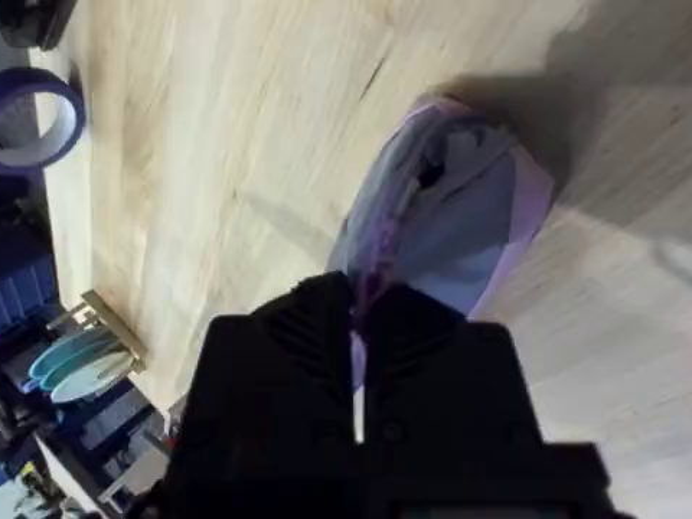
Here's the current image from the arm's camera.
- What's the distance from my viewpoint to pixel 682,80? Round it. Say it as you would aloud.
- nineteen centimetres
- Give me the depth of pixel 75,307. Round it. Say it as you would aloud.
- seventy-eight centimetres
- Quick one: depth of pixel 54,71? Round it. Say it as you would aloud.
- forty-eight centimetres
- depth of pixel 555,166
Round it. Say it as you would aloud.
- twenty-three centimetres
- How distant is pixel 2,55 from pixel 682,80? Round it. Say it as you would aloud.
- three hundred forty-nine centimetres
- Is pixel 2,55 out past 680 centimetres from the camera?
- no
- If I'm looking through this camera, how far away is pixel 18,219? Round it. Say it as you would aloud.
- three hundred eighty-one centimetres
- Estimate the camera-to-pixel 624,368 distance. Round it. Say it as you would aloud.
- twenty-seven centimetres
